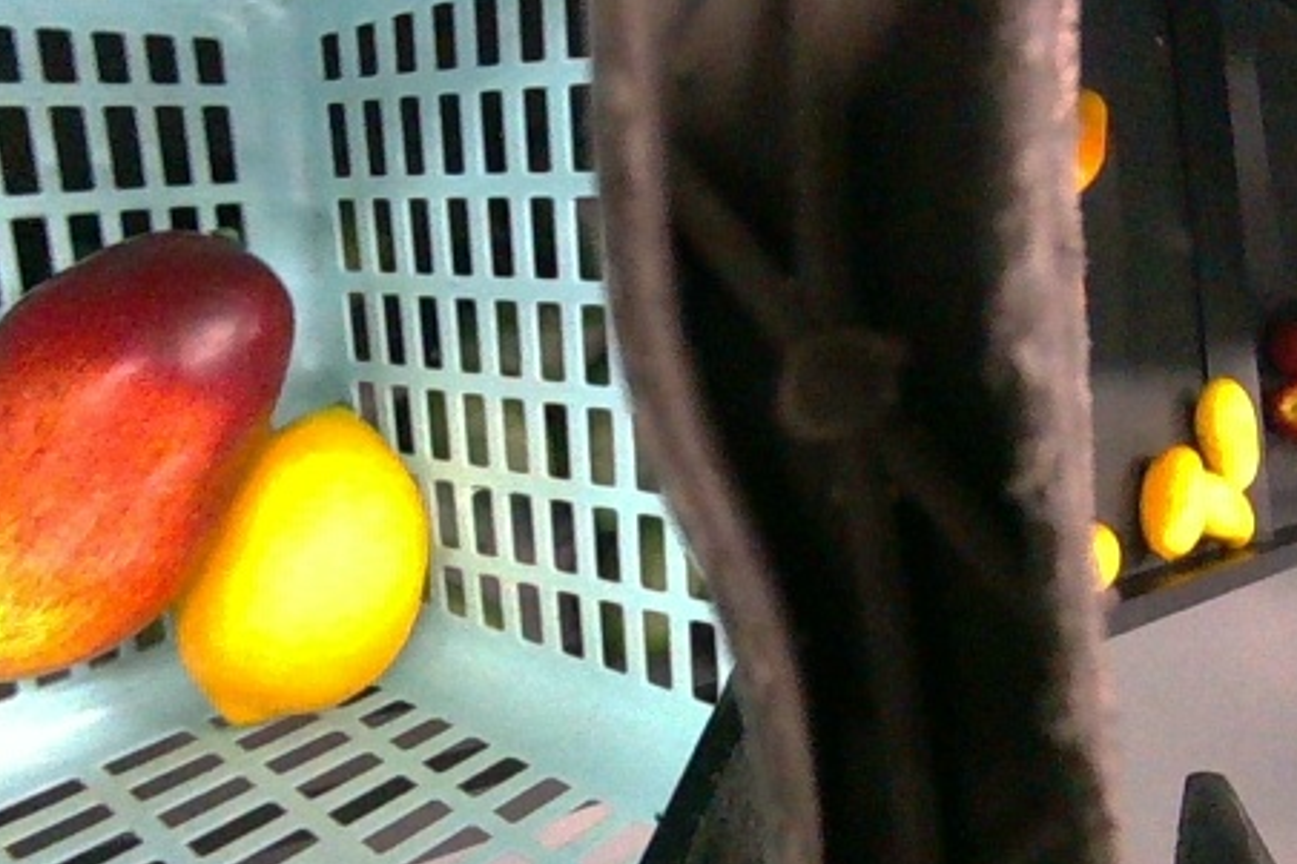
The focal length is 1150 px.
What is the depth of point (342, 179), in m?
0.33
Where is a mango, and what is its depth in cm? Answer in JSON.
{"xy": [90, 460], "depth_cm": 24.1}
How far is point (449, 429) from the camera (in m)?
0.33
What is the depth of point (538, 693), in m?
0.32
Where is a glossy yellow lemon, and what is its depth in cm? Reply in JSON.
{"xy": [302, 566], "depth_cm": 29.7}
